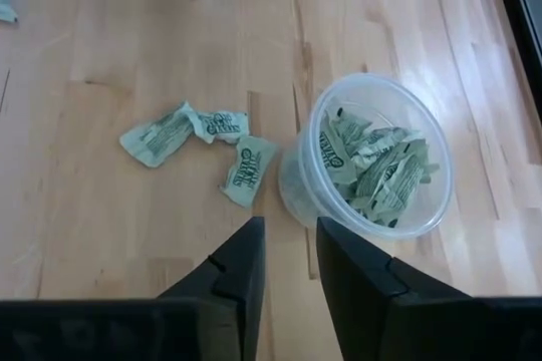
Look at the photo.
How far from the camera would you say the green-and-white sachet at <256, 149> is? No need to be exact.

about 0.25m

How far should the jaws open to grab the green-and-white sachet at <256, 149>? No need to be exact.

about 0.02m

How big is the green-and-white sachet at <256, 149> along its longest side? No need to be exact.

about 0.05m

